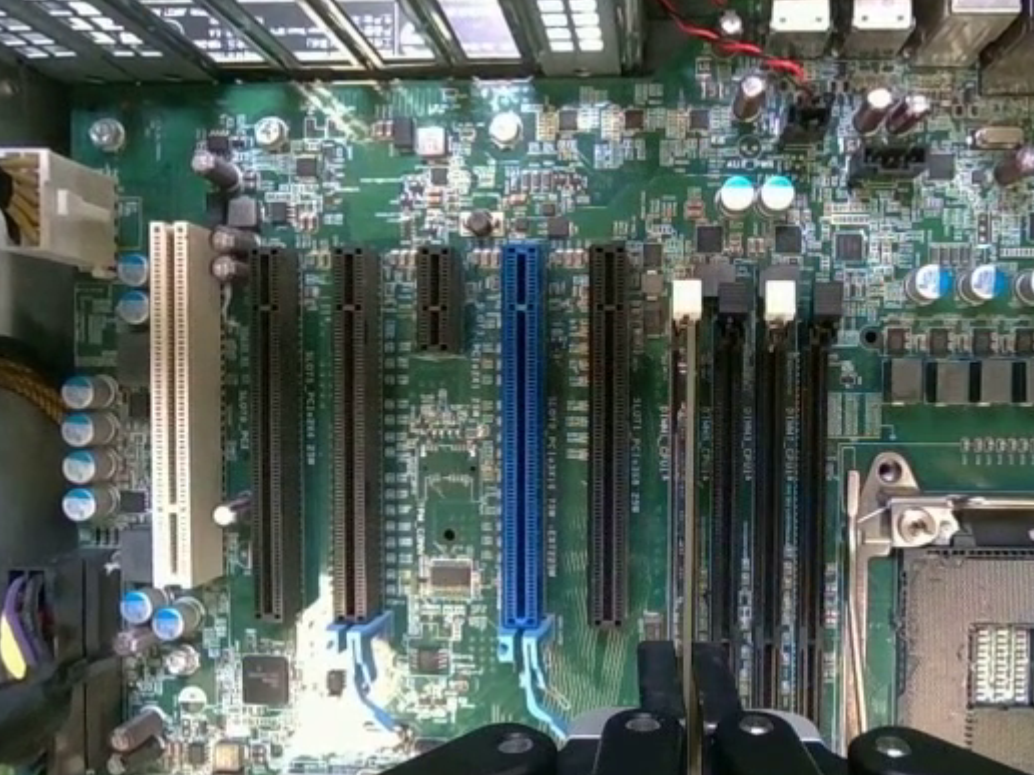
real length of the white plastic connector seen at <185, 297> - 8.5 cm
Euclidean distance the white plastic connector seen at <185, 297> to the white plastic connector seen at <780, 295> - 13.6 cm
